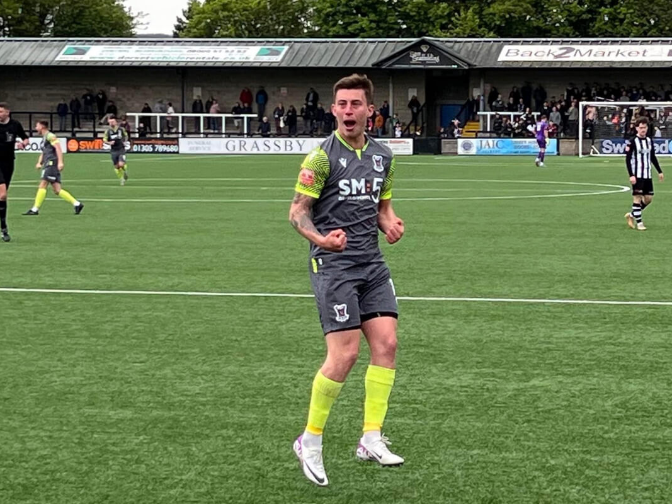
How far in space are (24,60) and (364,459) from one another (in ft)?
198

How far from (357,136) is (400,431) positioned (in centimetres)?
190

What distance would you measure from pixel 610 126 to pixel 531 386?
43762 millimetres

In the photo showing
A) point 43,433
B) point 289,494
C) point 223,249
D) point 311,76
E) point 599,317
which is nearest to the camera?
point 289,494

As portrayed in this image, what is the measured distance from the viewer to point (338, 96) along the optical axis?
672cm

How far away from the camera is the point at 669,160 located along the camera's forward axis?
4607 cm

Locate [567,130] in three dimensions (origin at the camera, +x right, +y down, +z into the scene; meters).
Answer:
(9.52, -4.99, 53.99)

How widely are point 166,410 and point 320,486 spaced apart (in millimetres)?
1932

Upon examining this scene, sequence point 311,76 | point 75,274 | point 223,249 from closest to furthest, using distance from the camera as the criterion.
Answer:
point 75,274, point 223,249, point 311,76

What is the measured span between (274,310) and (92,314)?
1684 mm

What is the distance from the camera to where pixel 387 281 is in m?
7.07

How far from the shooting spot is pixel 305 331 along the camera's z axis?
442 inches

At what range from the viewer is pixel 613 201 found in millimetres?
26178

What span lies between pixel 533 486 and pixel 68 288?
817 centimetres

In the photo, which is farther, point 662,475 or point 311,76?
point 311,76

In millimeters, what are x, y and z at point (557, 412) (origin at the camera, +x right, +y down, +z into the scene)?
(1380, 1002, 8166)

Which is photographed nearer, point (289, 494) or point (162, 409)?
point (289, 494)

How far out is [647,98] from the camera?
55.9m

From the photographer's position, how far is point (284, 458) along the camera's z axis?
283 inches

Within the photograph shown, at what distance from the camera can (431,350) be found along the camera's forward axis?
403 inches

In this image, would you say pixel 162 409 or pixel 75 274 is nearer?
pixel 162 409

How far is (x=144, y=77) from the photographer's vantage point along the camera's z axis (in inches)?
2590

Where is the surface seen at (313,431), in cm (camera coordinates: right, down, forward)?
(-11, 93, 679)
